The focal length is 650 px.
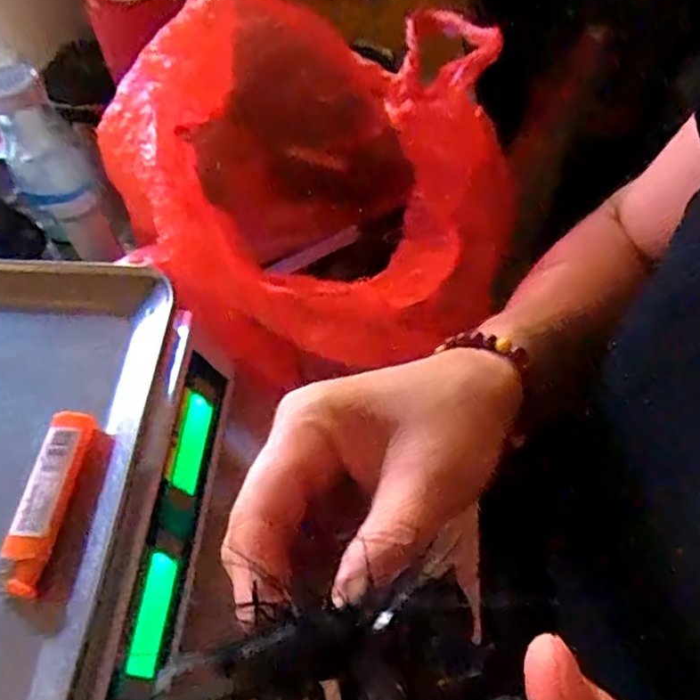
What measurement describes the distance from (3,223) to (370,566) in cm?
50.9

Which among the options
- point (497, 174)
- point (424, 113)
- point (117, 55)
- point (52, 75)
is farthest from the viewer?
point (117, 55)

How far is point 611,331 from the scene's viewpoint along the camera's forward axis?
12.08 inches

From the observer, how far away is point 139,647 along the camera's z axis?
31.5cm

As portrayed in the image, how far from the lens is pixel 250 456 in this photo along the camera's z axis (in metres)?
0.435

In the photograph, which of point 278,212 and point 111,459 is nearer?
point 111,459

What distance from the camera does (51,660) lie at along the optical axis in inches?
10.04

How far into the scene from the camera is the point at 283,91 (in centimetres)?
49.2

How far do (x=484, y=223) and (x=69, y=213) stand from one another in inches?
11.64

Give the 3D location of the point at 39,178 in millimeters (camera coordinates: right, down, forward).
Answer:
(-241, -133, 517)

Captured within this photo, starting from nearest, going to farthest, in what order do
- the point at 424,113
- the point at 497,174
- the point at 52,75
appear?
1. the point at 424,113
2. the point at 497,174
3. the point at 52,75

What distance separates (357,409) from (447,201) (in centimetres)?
25.3

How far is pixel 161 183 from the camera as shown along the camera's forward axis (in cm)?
28.3

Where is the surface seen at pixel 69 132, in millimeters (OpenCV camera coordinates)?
(-198, -154, 470)

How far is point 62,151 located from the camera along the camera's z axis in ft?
1.606

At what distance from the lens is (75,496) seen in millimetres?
289

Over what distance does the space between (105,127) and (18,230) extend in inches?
11.52

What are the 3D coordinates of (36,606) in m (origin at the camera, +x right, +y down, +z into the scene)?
(-0.130, 0.107, 0.271)

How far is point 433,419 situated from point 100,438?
17.8 centimetres

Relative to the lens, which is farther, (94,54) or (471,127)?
(94,54)

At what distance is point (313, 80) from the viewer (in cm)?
51.3

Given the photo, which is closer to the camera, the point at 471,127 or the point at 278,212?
the point at 471,127

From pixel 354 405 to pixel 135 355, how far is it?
0.168 m
